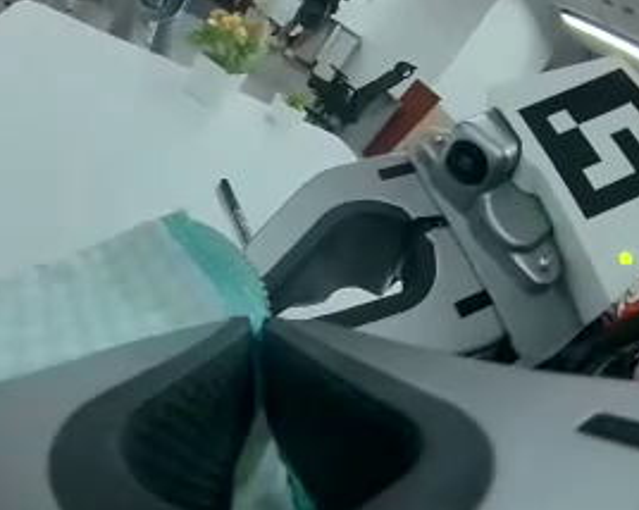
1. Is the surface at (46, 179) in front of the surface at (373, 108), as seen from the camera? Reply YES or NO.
YES.
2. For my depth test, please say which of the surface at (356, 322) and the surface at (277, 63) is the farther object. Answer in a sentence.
Of the surface at (356, 322) and the surface at (277, 63), the more remote from the camera is the surface at (277, 63).
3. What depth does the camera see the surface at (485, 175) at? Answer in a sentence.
The estimated depth of the surface at (485, 175) from the camera is 12.9 cm.
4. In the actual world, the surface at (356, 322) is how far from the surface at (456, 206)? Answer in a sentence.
The 3D distance between the surface at (356, 322) and the surface at (456, 206) comes to 6.1 cm.
